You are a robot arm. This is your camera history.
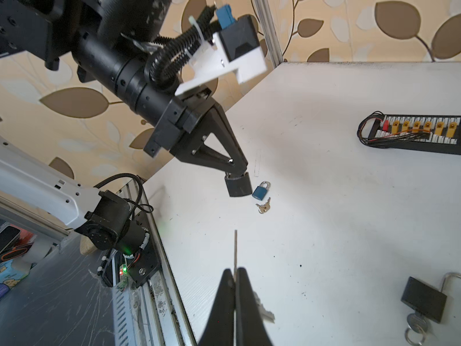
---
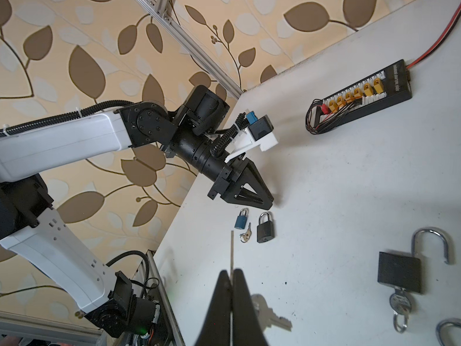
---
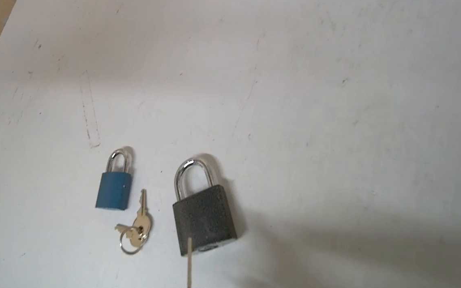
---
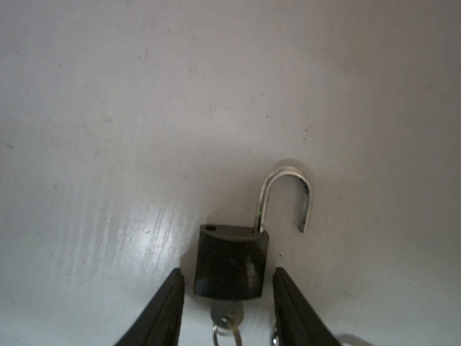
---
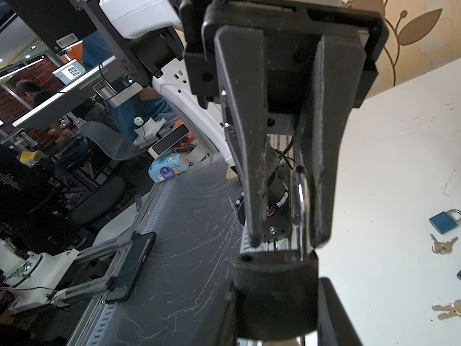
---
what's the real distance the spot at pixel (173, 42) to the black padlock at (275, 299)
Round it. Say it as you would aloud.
Forty-two centimetres.
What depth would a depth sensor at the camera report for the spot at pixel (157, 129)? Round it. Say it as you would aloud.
One hundred forty centimetres.
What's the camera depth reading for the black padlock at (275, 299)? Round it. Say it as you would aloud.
Nine centimetres.
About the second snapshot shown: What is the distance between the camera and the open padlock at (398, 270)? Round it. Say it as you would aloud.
Nineteen centimetres.
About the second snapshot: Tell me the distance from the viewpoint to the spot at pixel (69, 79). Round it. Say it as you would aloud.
Sixty-three centimetres.
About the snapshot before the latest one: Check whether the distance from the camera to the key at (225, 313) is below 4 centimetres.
No.
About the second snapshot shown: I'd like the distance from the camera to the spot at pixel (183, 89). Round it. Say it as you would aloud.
Eighty-one centimetres.
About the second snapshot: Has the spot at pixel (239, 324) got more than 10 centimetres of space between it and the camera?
No.
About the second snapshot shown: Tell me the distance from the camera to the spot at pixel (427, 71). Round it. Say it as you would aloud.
Twenty-seven centimetres.
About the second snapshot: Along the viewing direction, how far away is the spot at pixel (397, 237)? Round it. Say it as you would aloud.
Twenty-one centimetres.
